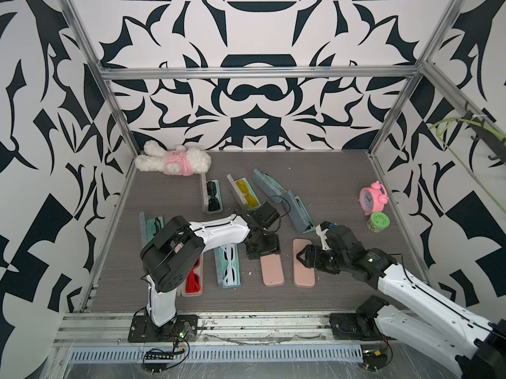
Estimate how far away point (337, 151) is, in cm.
126.8
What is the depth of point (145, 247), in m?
0.509
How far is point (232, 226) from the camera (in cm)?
60.7
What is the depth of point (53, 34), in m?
0.760
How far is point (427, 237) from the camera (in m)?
0.911
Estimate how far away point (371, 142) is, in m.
1.244
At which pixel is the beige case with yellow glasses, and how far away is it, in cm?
(245, 195), 104.7 cm
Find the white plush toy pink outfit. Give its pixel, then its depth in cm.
(186, 162), 106.9 cm
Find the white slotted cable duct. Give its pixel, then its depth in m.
(206, 354), 0.713 m
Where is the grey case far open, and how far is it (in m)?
(276, 192), 0.981 m
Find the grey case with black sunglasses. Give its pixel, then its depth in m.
(215, 203), 1.055 m
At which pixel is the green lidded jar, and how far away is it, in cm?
(378, 221), 93.8 cm
